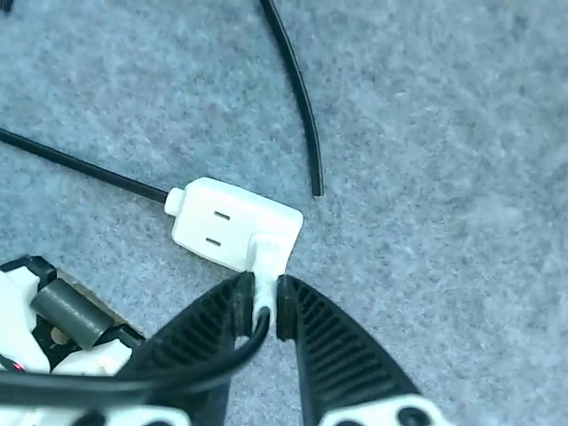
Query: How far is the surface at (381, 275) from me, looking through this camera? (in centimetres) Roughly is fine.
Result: 18 centimetres.
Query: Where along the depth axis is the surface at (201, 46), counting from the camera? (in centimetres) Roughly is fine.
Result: That's 16 centimetres.
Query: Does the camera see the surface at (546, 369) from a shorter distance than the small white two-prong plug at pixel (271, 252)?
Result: no
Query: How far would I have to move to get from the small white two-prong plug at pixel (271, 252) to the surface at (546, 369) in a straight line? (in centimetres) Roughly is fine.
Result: That's roughly 14 centimetres.
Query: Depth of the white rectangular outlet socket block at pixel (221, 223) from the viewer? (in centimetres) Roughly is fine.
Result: 16 centimetres, roughly.
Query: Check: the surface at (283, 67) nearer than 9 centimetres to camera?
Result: no
